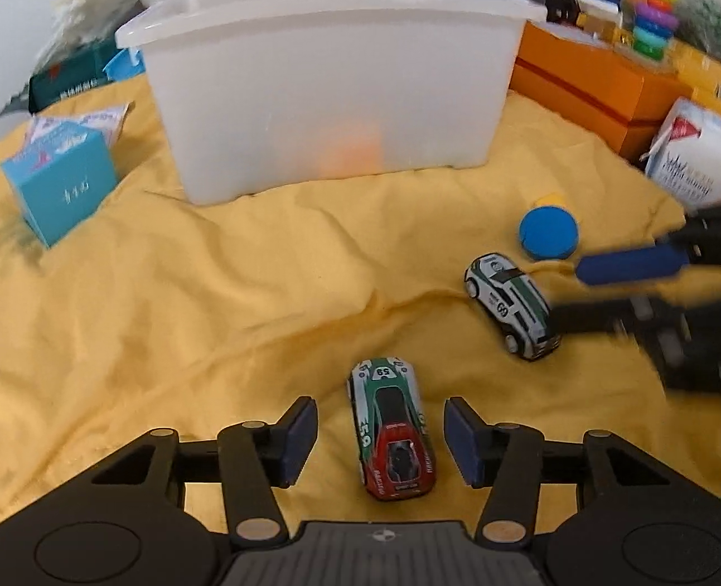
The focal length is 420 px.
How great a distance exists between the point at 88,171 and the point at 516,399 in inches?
12.40

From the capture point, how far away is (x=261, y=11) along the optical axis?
6.78 inches

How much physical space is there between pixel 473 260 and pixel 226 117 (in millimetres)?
165

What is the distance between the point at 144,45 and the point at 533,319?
0.798ft

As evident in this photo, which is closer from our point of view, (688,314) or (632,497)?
(632,497)

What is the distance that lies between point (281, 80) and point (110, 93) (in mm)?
306

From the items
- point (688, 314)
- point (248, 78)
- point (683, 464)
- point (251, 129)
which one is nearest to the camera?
point (688, 314)

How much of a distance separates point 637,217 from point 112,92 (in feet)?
1.745

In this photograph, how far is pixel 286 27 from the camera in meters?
0.188

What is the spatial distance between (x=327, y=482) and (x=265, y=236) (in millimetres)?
148

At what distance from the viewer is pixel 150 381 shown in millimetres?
171

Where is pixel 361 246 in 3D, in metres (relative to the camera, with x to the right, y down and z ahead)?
(0.000, -0.027, 0.237)

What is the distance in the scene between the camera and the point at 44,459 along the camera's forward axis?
5.46 inches

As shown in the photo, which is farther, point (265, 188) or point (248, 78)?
point (265, 188)

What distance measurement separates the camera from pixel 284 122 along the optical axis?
0.780 ft

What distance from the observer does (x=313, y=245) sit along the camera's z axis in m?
0.233

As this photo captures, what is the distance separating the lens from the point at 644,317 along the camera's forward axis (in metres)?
0.126

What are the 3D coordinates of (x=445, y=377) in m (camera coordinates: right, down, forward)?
(0.038, 0.037, 0.179)

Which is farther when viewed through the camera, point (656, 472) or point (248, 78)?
point (248, 78)

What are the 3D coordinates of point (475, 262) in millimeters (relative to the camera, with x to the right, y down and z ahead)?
(59, -16, 206)

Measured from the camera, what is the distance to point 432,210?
0.855ft

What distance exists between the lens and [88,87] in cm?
41.2

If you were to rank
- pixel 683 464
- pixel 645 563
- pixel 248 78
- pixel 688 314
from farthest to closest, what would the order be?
pixel 248 78 → pixel 683 464 → pixel 688 314 → pixel 645 563
